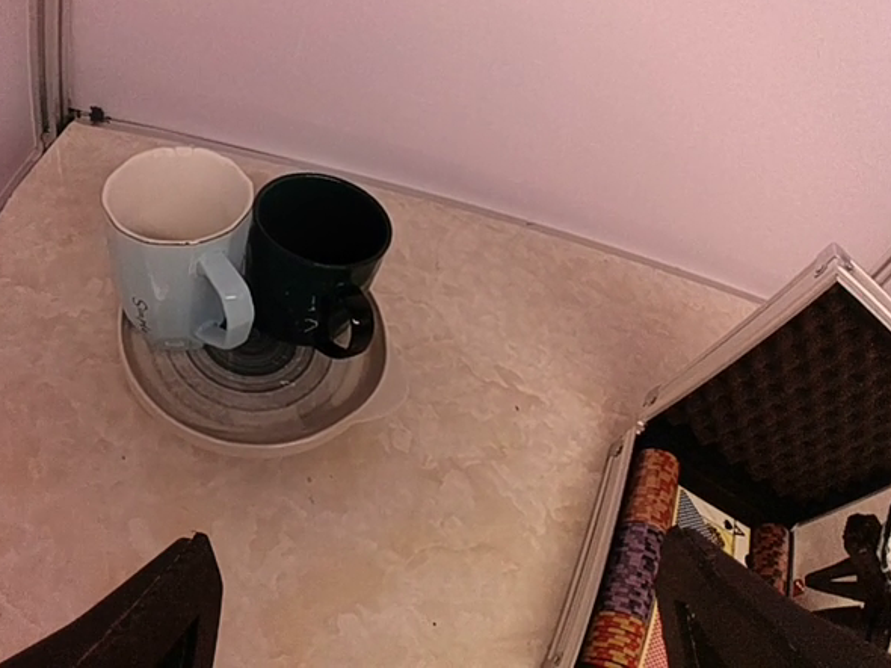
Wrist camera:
Input: find the forward offset of the light-blue mug at (177,203) from the fingertips along the gripper's axis
a. 115 millimetres
b. 223 millimetres
c. 833 millimetres
d. 431 millimetres
Output: b.
Input: In the left-right direction, how far is the light-blue mug at (177,203) from the fingers?
a. right by 148 millimetres
b. left by 148 millimetres
Output: b.
Input: In the gripper's own coordinates, how far up or down is the light-blue mug at (177,203) from its approach axis?
Output: Up by 15 millimetres.
